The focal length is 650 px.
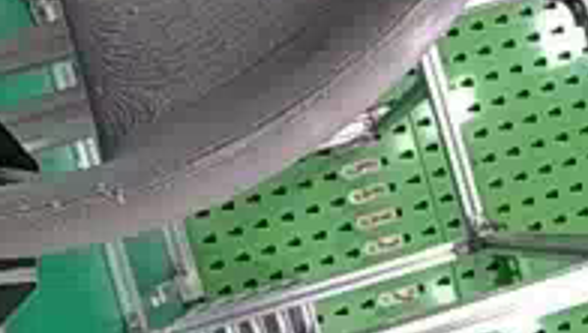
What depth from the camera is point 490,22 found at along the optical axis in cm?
126.1

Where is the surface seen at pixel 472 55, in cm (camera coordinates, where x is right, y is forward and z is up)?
(33.9, 125.4, 20.9)

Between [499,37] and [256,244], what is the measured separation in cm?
60.8

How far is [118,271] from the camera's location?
751mm

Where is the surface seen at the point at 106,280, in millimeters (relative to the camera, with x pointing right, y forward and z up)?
(-215, 734, -131)

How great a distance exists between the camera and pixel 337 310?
1199 mm

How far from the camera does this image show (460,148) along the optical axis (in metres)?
0.778

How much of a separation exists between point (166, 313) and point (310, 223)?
347 millimetres

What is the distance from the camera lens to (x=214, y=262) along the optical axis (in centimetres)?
120.1

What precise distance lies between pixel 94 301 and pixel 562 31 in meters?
1.023

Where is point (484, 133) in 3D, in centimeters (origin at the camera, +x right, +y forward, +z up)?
(36.1, 124.0, 6.1)

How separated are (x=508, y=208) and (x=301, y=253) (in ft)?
1.321

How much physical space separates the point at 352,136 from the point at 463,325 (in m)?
0.822

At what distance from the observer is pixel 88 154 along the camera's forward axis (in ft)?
2.535

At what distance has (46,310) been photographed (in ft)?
1.679

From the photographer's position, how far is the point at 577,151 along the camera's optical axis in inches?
48.92

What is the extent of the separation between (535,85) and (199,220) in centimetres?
68.8

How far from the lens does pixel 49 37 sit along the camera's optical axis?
39.8 cm
